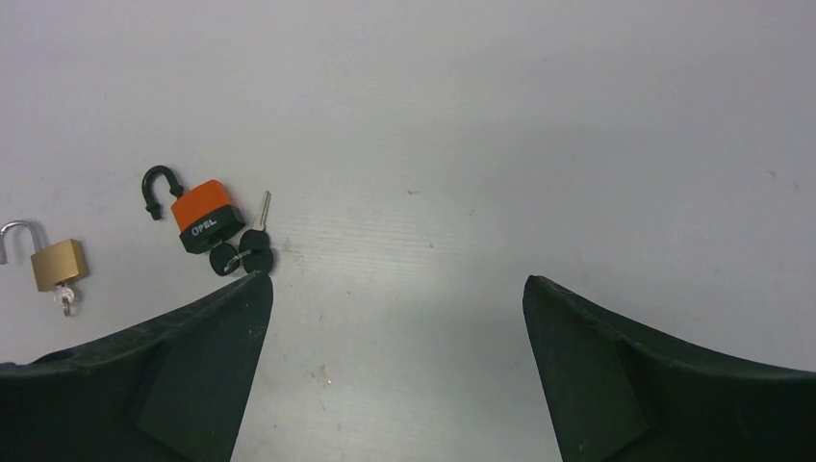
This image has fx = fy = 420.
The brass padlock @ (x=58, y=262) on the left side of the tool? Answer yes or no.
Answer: yes
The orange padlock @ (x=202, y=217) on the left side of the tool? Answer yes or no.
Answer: yes
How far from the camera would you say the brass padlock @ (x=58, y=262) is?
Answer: 330 millimetres
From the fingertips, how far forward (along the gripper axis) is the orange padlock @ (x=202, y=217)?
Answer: 124 millimetres
